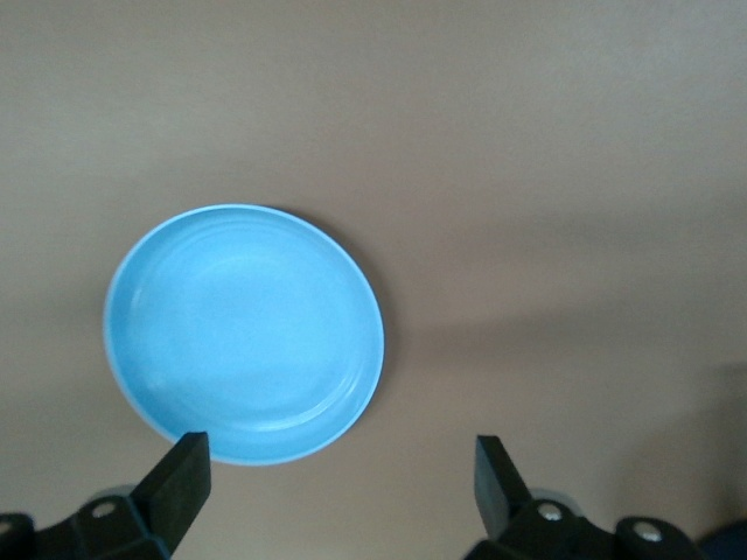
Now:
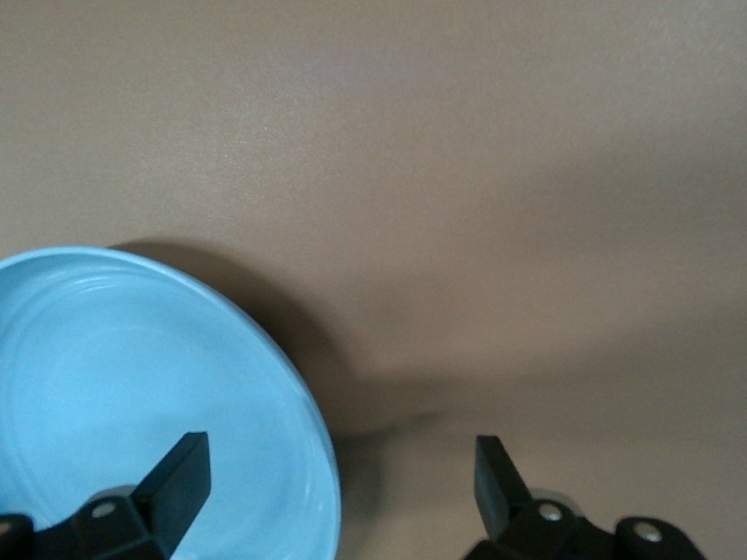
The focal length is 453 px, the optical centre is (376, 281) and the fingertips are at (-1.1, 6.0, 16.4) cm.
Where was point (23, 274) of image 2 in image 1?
[203, 216]
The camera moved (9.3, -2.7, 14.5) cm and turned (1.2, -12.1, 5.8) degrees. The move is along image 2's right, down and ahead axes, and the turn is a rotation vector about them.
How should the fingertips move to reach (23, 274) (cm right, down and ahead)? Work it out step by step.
Match in image 1: (203, 216)
Lens distortion: small
Corrected for the turn = (203, 216) rotated by (-1.2, 12.1, -5.8) degrees = (301, 241)
Disparity in x = 301 - 23 = 278 px
Pixels from centre = 301 - 376 = -75 px
Depth = (focal length × move right - pixels from centre × move ahead) / disparity = (453 × 9.3 - (-75) × 14.5) / 278 = (4212.9 - (-1087.5)) / 278 = 5300.4 / 278 = 19.1 cm
Right of the camera ≈ -15.1 cm
Down from the camera ≈ -0.3 cm
Offset = (right, down, depth) - fingertips = (-15.1, -0.3, 19.1) - (-1.1, 6.0, 16.4) = (-14.0, -6.3, 2.7) cm
Between the fingers? no
